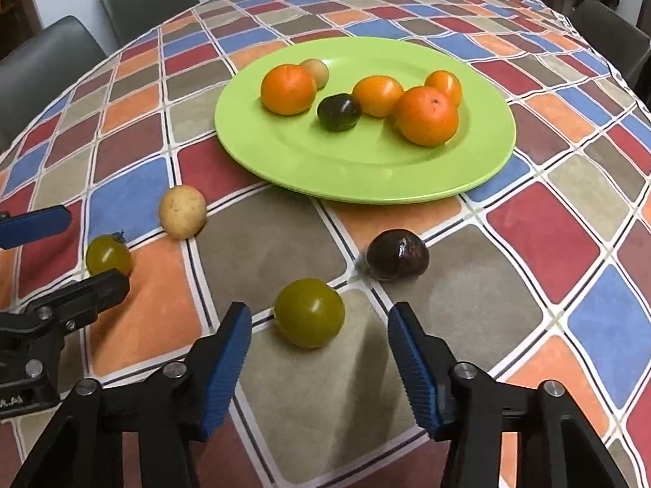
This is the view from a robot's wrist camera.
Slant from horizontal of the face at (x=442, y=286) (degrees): 0
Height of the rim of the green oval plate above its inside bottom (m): 0.016
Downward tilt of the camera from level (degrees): 57
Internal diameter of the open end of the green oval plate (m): 0.198
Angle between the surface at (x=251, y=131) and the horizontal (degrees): 18
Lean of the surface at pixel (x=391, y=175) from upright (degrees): 70
